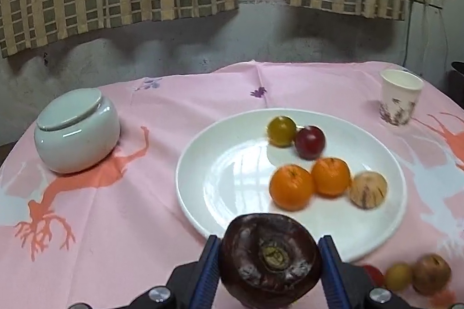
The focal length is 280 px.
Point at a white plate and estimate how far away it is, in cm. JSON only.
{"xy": [226, 167], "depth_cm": 33.5}
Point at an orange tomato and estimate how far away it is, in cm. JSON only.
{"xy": [290, 186], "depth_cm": 27.1}
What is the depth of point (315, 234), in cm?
26.7
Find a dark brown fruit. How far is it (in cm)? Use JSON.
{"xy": [269, 264], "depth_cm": 9.8}
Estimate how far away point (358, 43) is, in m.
1.026
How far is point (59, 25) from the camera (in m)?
0.660
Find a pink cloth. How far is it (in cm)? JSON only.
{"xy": [46, 242], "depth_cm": 23.2}
